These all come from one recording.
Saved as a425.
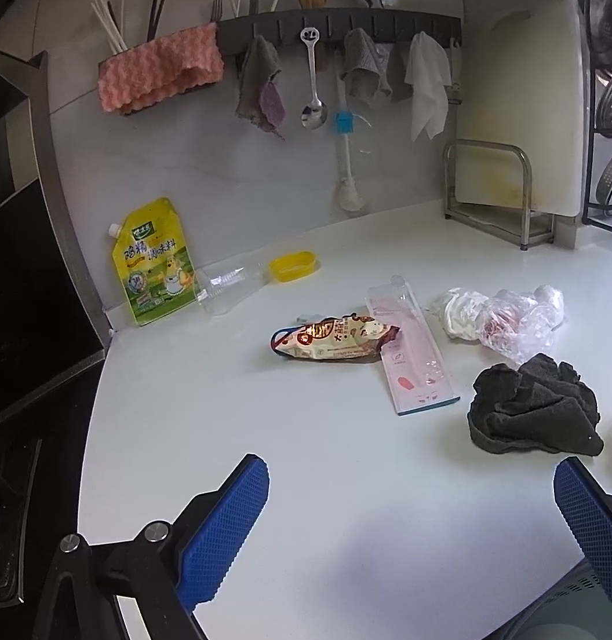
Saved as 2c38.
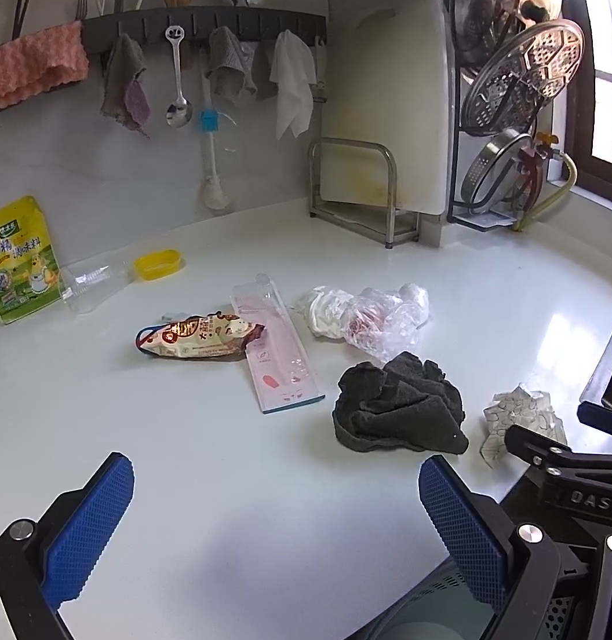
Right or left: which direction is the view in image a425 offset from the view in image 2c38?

Left

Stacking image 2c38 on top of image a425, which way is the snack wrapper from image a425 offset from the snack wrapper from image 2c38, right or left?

Right

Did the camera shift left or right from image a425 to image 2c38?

Right

